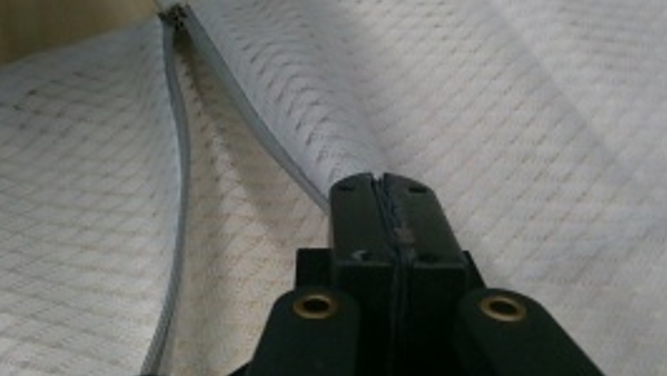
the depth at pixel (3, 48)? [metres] Close to 0.208 metres.
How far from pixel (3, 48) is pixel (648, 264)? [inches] I get 9.1 inches.
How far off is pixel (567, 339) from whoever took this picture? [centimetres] 6.3 centimetres.
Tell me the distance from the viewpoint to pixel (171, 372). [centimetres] I'd say 11.4 centimetres.
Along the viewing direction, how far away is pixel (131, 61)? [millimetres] The camera is 194 millimetres from pixel (131, 61).
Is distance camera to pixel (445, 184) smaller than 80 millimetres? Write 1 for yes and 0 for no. 0
